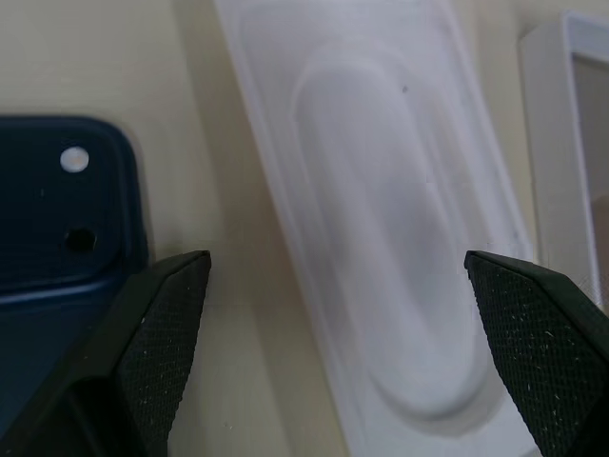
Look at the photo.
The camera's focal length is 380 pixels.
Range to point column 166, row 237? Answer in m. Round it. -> Estimated at 0.11 m.
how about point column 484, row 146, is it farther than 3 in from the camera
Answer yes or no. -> Yes.
